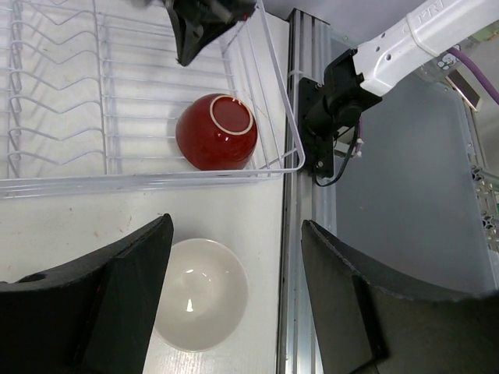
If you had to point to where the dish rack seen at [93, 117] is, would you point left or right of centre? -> Left.
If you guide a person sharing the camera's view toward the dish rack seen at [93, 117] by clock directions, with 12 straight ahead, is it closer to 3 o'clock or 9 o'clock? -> 9 o'clock.
